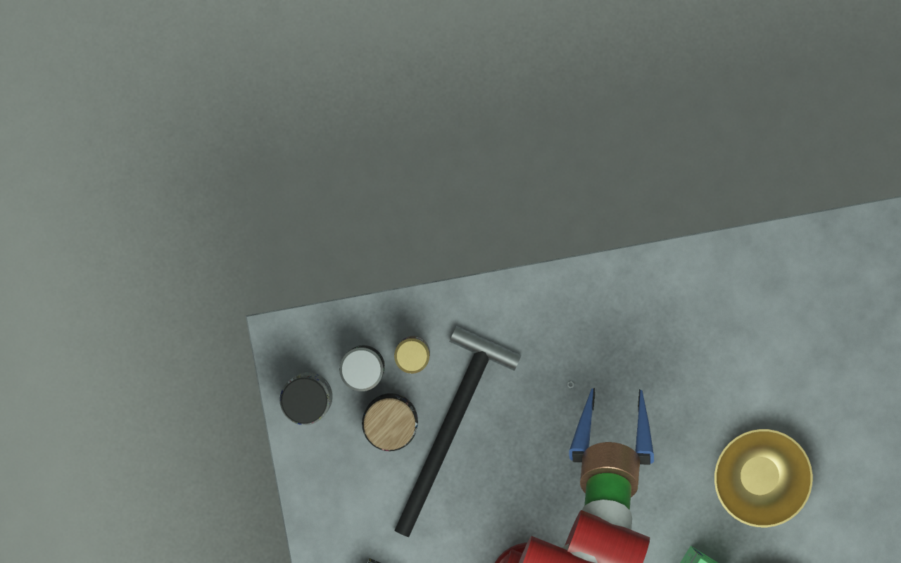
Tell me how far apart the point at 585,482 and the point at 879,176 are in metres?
1.47

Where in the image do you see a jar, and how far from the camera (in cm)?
[390,422], 461.7 cm

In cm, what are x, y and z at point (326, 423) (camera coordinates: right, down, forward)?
(-19.1, 21.9, 472.5)

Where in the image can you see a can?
[362,368]

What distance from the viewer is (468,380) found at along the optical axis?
4699mm

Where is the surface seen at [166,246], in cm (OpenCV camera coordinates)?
(-52.4, -6.4, 563.8)

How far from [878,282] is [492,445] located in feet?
2.12

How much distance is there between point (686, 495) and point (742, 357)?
22.9 centimetres

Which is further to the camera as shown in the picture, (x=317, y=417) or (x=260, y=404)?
(x=260, y=404)

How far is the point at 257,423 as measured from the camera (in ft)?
18.51

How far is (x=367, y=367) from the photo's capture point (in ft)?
15.10

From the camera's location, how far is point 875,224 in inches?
185.88

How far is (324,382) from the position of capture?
465.2 centimetres

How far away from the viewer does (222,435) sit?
5.64m

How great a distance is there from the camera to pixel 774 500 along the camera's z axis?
471.7 cm

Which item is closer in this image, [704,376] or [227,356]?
[704,376]

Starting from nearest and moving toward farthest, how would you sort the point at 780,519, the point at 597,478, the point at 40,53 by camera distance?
the point at 597,478 → the point at 780,519 → the point at 40,53

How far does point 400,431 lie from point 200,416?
1.09 meters

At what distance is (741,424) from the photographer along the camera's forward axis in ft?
15.50
